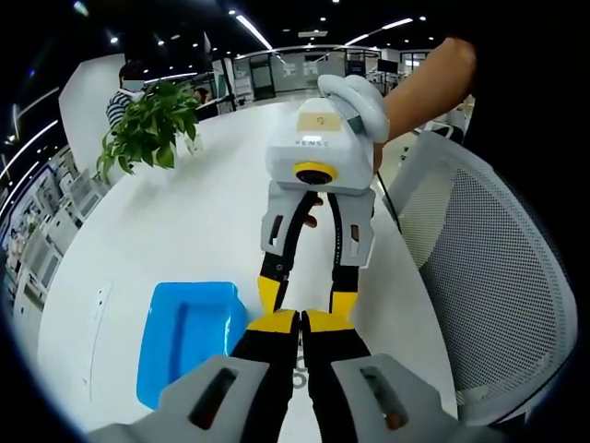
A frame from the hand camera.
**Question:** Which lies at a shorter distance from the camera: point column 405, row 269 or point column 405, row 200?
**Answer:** point column 405, row 269

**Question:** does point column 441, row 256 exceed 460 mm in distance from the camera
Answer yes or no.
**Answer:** no

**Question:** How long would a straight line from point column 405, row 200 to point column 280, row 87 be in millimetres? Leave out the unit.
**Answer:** 6324

